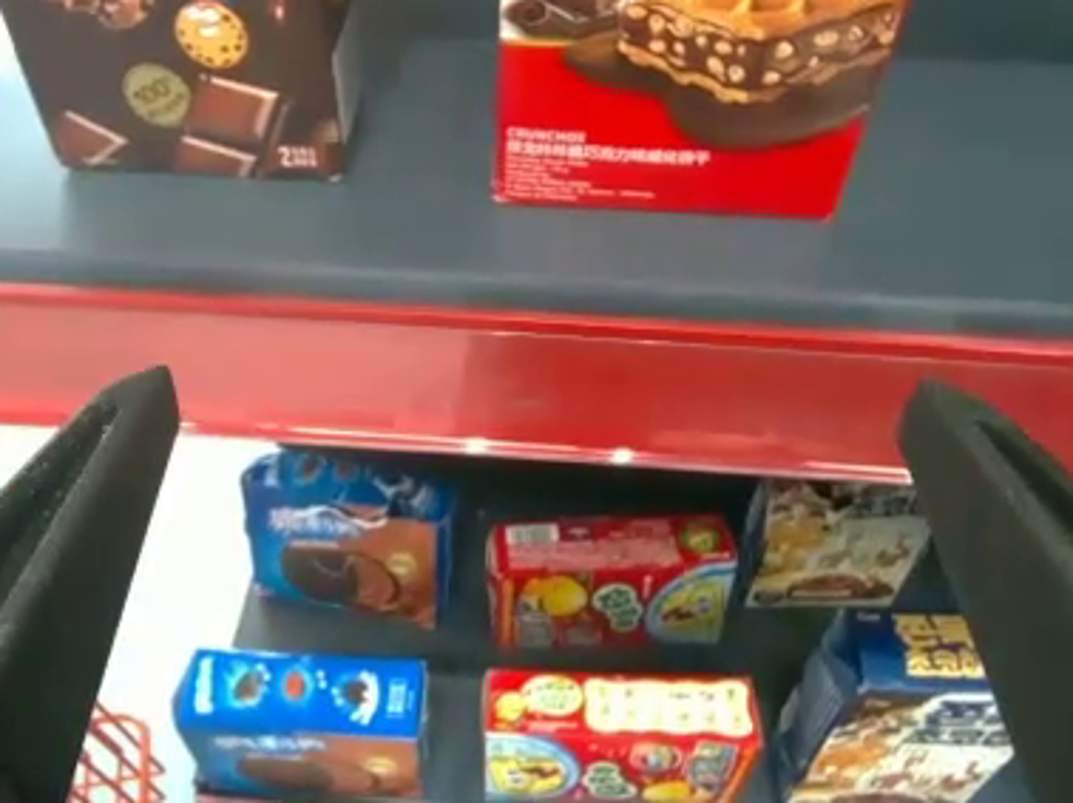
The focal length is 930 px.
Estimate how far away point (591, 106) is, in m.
0.234
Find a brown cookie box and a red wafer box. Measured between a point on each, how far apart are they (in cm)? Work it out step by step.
Brown cookie box: at (168, 55), depth ≈ 24.5 cm
Red wafer box: at (708, 69), depth ≈ 22.3 cm
Gap in the image plane ≈ 13.8 cm
Depth gap = 24.5 − 22.3 = 2.2 cm
Distance = √(gap in the image plane² + depth gap²) = √(13.8² + 2.2²) = 14.0 cm
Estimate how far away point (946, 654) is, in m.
0.448
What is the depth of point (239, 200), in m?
0.263
